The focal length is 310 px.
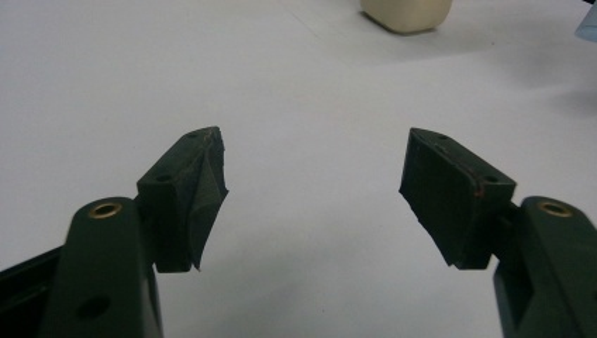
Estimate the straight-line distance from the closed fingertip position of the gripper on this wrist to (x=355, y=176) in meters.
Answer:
0.082

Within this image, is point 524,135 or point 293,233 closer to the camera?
point 293,233

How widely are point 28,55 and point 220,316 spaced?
0.248m

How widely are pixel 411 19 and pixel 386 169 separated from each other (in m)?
0.209

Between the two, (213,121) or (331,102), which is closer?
(213,121)

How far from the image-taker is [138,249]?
6.0 centimetres

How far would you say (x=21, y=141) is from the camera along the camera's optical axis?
173 mm

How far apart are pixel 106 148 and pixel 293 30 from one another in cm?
21.6

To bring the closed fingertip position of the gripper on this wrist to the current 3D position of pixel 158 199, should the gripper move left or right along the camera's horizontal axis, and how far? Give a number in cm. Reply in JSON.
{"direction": "left", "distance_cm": 3.8}

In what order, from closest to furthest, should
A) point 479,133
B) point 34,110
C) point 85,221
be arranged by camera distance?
point 85,221, point 34,110, point 479,133

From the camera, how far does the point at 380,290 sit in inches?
5.45

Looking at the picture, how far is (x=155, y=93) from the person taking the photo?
0.216m

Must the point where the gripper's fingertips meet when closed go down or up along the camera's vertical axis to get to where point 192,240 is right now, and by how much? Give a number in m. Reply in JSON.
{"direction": "down", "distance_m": 0.023}

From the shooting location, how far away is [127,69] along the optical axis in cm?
23.1

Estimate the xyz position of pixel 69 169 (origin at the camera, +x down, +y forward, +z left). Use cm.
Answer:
(0.0, 16.3, 12.3)

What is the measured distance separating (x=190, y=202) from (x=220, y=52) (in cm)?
21.8

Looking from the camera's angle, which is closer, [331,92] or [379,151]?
[379,151]

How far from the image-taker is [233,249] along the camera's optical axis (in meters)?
0.143

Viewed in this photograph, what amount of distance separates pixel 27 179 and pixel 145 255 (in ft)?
0.468

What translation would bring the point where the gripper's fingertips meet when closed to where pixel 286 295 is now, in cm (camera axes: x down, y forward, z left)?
(5.9, 2.4, 1.0)

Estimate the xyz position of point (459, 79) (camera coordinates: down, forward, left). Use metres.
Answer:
(-0.083, 0.282, -0.149)

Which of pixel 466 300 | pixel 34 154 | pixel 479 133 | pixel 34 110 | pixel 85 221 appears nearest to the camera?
pixel 85 221

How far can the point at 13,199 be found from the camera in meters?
0.148

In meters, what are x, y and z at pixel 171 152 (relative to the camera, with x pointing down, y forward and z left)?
(-0.005, 0.087, 0.036)

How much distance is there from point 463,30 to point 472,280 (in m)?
0.331

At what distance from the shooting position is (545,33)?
39.2 centimetres

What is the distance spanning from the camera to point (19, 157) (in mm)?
165
